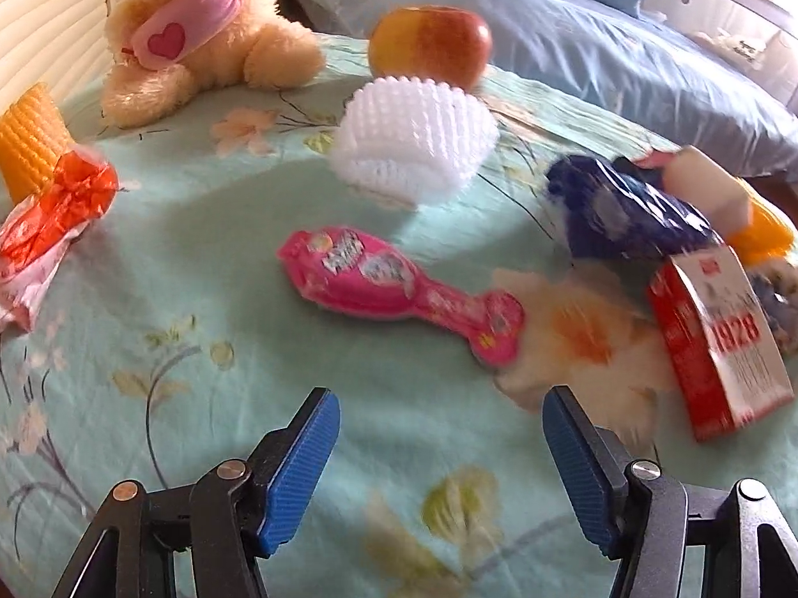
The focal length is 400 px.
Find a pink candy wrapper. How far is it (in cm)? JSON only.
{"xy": [393, 291], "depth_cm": 15.2}
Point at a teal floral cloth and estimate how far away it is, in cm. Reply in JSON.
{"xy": [214, 282], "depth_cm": 15.1}
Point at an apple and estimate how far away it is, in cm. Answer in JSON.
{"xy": [431, 43], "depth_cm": 22.9}
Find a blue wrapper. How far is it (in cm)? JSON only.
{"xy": [629, 215], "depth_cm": 16.0}
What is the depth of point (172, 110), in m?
0.230
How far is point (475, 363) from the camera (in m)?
0.153
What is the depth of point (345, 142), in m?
0.176
